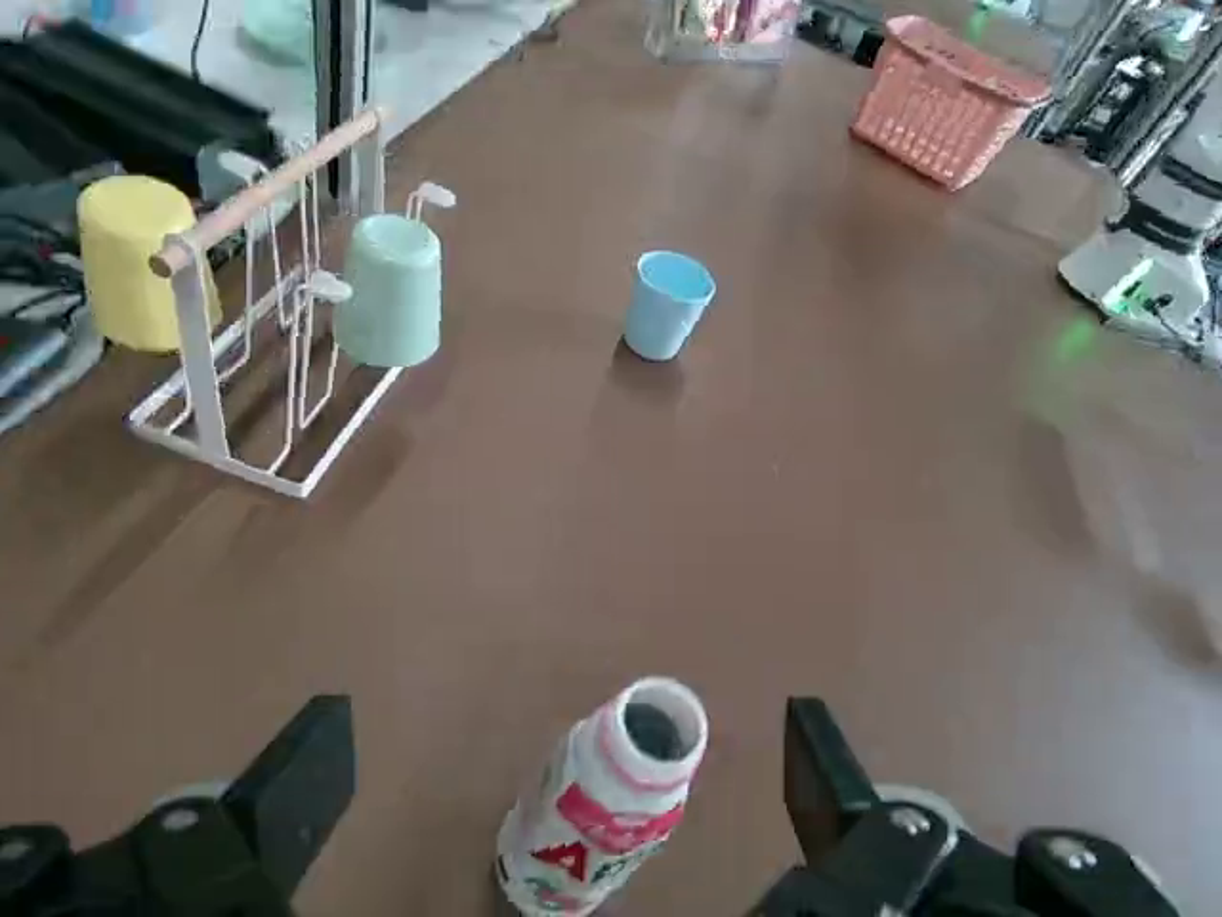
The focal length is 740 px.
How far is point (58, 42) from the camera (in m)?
0.732
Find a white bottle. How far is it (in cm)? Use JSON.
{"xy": [608, 801], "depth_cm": 28.0}
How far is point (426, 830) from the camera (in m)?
0.403
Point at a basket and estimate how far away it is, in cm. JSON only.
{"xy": [944, 106], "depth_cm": 122.8}
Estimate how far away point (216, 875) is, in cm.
8.1
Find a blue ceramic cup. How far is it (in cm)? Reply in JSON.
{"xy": [673, 291], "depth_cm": 73.9}
